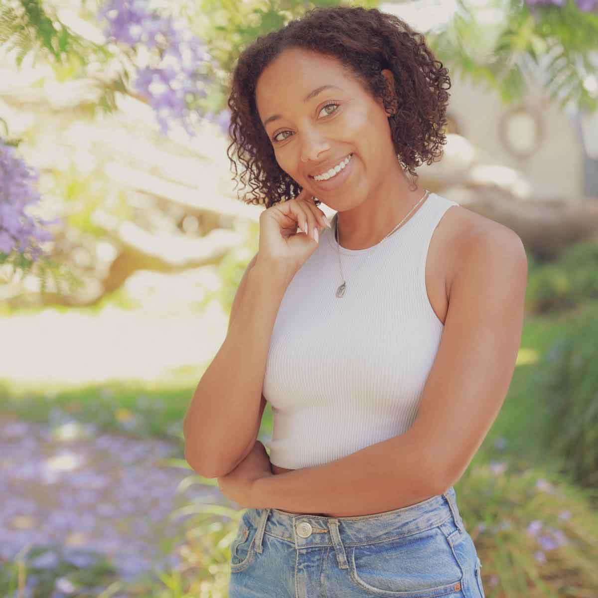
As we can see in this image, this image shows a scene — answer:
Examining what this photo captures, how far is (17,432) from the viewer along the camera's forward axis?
6.04m

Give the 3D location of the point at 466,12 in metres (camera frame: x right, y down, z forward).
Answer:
(0.48, -0.82, 2.29)

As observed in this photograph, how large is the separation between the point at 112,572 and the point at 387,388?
8.92 feet

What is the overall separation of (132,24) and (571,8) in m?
1.22

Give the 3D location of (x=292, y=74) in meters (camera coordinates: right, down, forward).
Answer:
(-0.01, -0.48, 1.72)

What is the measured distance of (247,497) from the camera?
1705 millimetres

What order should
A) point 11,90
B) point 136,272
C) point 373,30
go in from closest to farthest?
point 373,30 < point 11,90 < point 136,272

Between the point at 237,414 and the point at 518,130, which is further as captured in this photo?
the point at 518,130

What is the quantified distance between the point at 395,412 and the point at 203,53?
135 cm

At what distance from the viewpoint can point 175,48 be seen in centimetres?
238

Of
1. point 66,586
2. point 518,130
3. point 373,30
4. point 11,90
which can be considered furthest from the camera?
point 518,130

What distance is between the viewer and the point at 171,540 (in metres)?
3.79

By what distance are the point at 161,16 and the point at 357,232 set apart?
39.1 inches

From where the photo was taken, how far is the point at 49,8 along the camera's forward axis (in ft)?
6.75

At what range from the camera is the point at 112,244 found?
32.4ft

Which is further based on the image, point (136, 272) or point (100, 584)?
point (136, 272)

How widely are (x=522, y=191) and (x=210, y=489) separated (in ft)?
17.1

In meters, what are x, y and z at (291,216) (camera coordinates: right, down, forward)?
(-0.02, -0.20, 1.90)

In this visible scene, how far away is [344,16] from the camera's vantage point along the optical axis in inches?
70.0

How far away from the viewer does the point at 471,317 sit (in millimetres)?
1499

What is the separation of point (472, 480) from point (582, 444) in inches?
48.0

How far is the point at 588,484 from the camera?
13.5 feet

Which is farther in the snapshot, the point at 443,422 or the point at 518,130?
the point at 518,130
